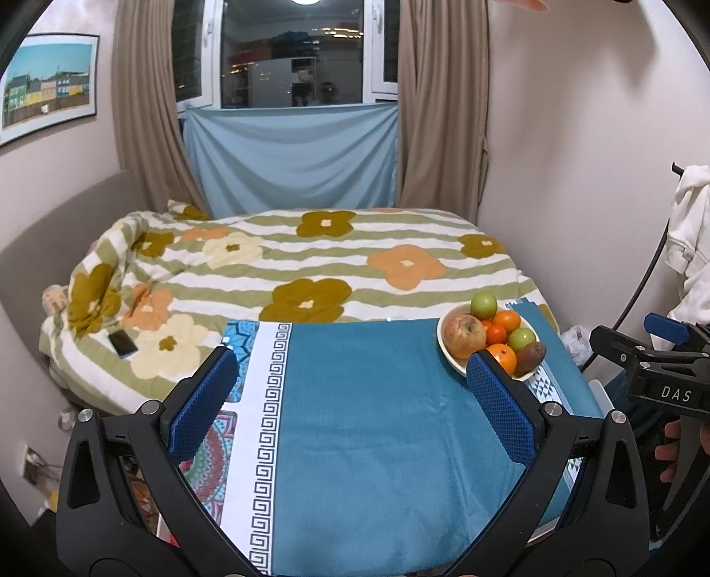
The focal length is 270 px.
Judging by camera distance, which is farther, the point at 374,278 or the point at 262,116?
the point at 262,116

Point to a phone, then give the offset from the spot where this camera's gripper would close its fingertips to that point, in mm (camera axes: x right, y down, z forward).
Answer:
[121,343], offset (-728, 190, 481)

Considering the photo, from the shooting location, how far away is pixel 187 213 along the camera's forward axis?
1432mm

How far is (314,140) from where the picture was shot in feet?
4.792

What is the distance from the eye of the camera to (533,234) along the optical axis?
1.060 m

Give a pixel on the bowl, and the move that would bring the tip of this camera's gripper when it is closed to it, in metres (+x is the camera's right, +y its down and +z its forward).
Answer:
[456,366], offset (0.157, 0.107, 0.242)

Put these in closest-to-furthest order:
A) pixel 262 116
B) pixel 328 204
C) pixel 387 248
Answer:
1. pixel 387 248
2. pixel 262 116
3. pixel 328 204

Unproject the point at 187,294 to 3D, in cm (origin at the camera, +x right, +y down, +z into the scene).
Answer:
(-59.2, 8.0, 85.0)

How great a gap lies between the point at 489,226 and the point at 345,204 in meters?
0.893

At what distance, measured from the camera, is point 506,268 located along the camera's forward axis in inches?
36.86

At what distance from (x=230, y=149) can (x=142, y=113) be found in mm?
646

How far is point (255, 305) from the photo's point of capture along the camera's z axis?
828 millimetres

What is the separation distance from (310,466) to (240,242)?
39.95 inches

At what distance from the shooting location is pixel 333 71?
4.204ft

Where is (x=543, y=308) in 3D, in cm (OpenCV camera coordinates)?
(63.4, 12.1, 73.9)

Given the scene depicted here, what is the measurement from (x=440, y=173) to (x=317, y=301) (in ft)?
3.784

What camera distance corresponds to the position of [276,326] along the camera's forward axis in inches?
19.45

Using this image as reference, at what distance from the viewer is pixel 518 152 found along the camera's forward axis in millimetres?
1068

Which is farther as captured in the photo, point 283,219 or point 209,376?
point 283,219
